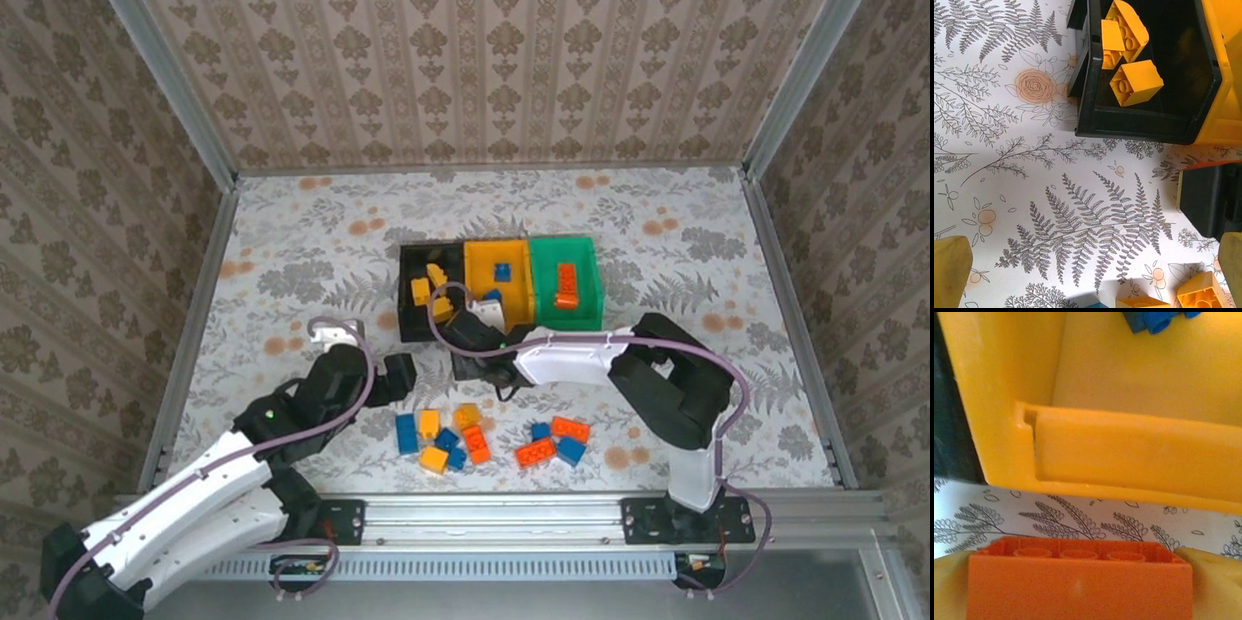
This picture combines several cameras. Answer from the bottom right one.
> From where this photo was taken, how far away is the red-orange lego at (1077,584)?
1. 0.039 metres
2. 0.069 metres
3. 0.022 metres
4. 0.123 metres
2.
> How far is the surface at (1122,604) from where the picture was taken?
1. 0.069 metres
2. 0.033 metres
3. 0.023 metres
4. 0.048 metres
1.
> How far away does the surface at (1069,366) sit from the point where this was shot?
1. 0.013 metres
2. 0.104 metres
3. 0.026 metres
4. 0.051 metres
2.
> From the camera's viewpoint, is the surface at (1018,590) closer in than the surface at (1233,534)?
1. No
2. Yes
2.
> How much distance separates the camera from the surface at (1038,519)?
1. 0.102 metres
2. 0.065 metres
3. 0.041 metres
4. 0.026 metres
1.
